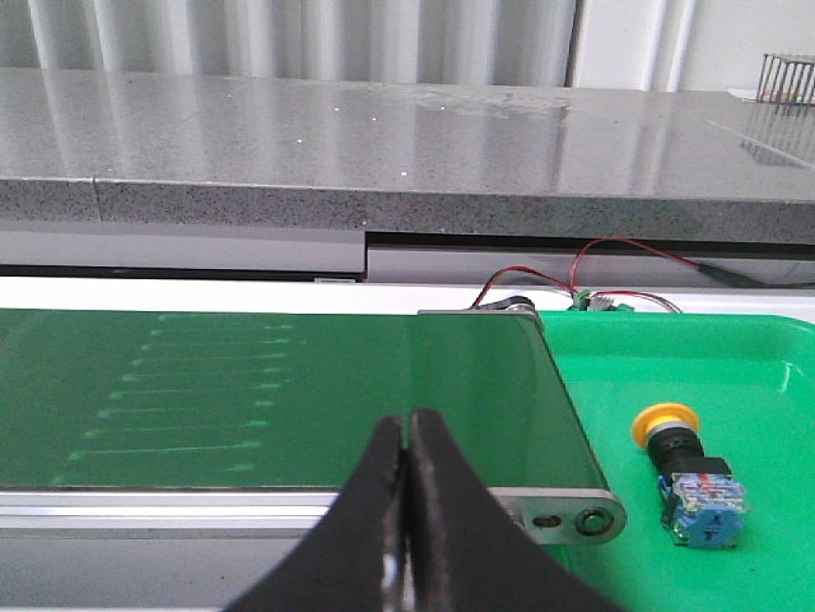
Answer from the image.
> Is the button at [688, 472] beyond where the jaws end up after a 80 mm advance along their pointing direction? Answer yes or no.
Yes.
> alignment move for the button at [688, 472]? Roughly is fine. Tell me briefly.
About 144 mm right and 133 mm down.
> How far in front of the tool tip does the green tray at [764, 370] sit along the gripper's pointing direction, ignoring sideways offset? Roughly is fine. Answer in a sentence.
The green tray at [764, 370] is 320 mm ahead.
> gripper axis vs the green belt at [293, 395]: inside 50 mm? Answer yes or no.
No.
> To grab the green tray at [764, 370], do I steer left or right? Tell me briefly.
Right, I think.
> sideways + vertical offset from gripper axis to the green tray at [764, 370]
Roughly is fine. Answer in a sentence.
Go 261 mm right and 147 mm down.
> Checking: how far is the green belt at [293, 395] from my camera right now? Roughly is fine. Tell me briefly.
318 mm, roughly.
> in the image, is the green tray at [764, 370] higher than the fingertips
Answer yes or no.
Yes.
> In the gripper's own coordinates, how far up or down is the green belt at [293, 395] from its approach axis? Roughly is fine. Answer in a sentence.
The gripper should go 90 mm down.
